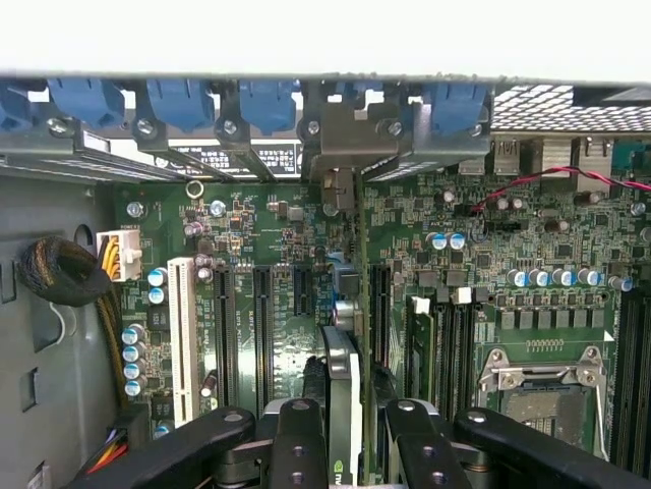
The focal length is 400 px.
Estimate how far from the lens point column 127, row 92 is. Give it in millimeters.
around 92 mm

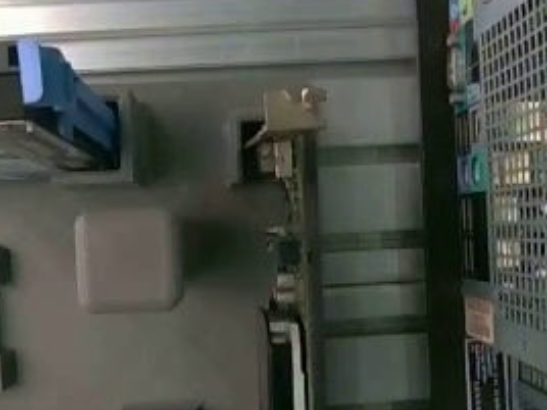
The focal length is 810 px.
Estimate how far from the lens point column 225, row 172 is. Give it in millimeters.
around 368 mm

